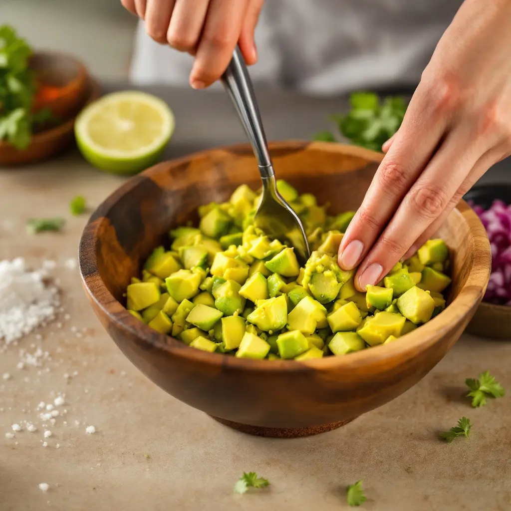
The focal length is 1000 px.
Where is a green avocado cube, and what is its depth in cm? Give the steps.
Position in the image: (346, 343)
Endpoints: (328, 345), (363, 341)
Size in the image = sqrt((363 - 328)^2 + (345 - 341)^2) = 35 px
True size ≈ 1.6 cm
Depth = focal length * true size / size in the image = 1000 * 1.6 / 35 = 45.7 cm
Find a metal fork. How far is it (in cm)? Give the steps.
Position in the image: (270, 196)
Endpoints: (236, 46), (301, 264)
Size in the image = sqrt((301 - 236)^2 + (264 - 46)^2) = 227 px
True size ≈ 11.8 cm
Depth = focal length * true size / size in the image = 1000 * 11.8 / 227 = 52.0 cm
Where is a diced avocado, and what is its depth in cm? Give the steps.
Position in the image: (381, 327)
Endpoints: (360, 336), (405, 318)
Size in the image = sqrt((405 - 360)^2 + (336 - 318)^2) = 48 px
True size ≈ 2.2 cm
Depth = focal length * true size / size in the image = 1000 * 2.2 / 48 = 45.8 cm
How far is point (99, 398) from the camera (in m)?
0.522
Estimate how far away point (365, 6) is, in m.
0.731
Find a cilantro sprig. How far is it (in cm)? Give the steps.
Position in the image: (368, 121)
Endpoints: (315, 139), (405, 107)
Size in the image = sqrt((405 - 315)^2 + (139 - 107)^2) = 96 px
True size ≈ 6.5 cm
Depth = focal length * true size / size in the image = 1000 * 6.5 / 96 = 67.7 cm
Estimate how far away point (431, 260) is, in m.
0.512
